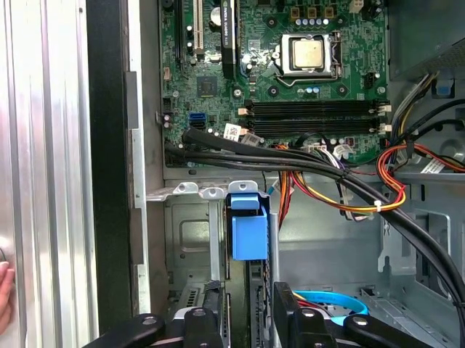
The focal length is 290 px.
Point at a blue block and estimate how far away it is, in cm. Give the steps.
Pixel: (249, 228)
Opposite edges: (250, 216), (250, 259)
Span in pixels = 259 - 216 = 43 px
Actual span ≈ 2.6 cm
Distance from the camera = focal length × actual span / span in pixels = 290 × 2.6 / 43 = 17.5 cm
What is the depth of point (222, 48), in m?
0.24
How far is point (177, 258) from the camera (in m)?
0.32
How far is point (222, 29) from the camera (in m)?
0.24
